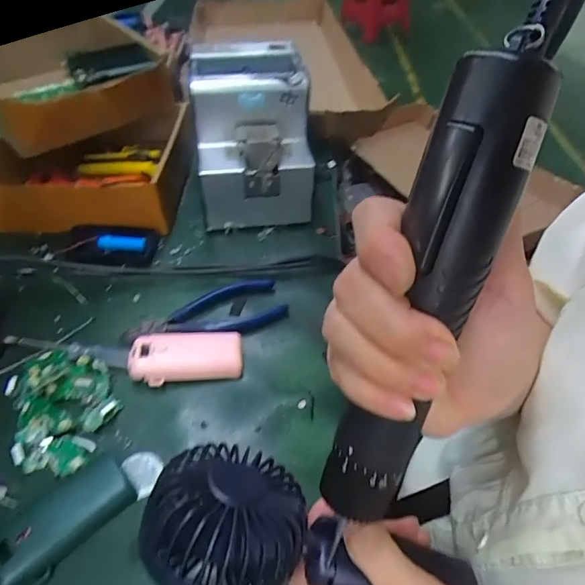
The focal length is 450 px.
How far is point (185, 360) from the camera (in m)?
0.39
